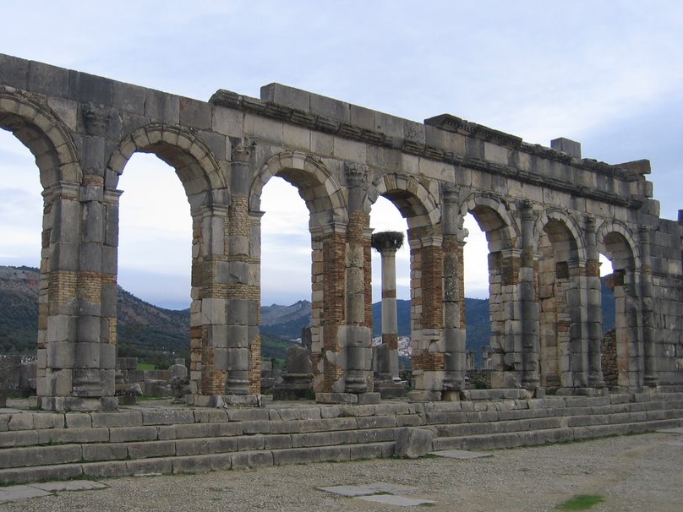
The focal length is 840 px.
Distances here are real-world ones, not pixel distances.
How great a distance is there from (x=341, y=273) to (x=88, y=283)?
5.25 metres

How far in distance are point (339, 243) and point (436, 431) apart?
13.1 ft

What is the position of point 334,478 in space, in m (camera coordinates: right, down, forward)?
(-0.10, 3.12, 11.82)

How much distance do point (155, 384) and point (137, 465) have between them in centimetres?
1209

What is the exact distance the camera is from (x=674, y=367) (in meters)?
24.1

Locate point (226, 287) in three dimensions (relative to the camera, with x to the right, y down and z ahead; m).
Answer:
(-1.99, 0.55, 14.60)

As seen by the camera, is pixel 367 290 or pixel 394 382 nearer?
pixel 367 290

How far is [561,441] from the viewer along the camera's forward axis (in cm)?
1796

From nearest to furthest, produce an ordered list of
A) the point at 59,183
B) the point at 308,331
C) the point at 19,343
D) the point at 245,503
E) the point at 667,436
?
the point at 245,503 < the point at 59,183 < the point at 667,436 < the point at 308,331 < the point at 19,343

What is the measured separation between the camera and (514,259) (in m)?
19.9

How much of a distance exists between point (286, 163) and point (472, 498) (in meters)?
7.61

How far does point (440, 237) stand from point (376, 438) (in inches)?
202

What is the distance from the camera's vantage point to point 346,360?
16.1 m

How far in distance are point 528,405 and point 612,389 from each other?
5415 mm

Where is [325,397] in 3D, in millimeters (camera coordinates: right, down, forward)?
(-296, 2670, 15917)

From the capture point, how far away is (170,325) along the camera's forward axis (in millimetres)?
68283

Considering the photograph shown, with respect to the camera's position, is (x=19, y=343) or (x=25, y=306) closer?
(x=19, y=343)

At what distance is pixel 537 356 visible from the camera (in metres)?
19.8

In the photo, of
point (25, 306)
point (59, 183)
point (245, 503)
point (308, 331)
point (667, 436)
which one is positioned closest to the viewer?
point (245, 503)

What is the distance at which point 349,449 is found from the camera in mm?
13974

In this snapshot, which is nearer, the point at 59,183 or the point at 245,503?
the point at 245,503

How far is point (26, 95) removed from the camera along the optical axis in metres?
12.5

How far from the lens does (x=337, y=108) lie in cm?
1678
